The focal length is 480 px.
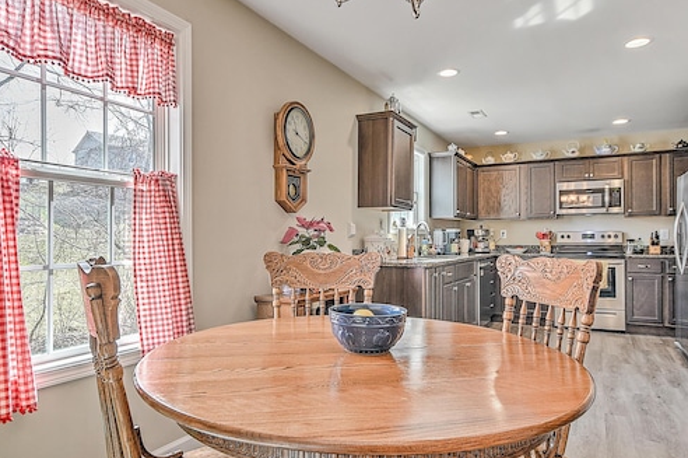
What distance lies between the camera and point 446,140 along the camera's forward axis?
685 centimetres

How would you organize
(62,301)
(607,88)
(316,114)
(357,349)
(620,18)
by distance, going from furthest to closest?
1. (607,88)
2. (316,114)
3. (620,18)
4. (62,301)
5. (357,349)

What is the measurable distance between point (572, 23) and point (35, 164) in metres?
3.12

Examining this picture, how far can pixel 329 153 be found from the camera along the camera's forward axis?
3.90 m

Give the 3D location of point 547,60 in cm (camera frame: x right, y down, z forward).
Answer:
(158, -130, 378)

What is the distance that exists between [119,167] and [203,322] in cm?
91

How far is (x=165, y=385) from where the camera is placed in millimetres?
1087

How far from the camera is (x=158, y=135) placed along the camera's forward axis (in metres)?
2.47

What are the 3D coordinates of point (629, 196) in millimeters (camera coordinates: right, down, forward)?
(3678, -410, 6237)

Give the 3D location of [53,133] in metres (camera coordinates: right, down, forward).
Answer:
(-1.21, -0.39, 2.02)

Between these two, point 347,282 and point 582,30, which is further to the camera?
point 582,30

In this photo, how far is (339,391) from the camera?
3.45ft

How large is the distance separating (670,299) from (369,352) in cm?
582

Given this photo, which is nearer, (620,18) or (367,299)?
(367,299)

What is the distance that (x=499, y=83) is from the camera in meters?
4.33

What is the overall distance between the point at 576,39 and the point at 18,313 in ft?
11.8

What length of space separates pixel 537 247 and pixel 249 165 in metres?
5.25

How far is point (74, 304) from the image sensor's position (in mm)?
2083

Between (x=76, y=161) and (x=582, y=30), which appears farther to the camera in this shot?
(x=582, y=30)

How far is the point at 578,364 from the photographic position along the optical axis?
1.29m

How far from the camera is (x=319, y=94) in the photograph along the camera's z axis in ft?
12.4

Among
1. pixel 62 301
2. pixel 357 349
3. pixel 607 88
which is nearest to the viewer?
pixel 357 349

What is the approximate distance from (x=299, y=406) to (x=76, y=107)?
1815mm
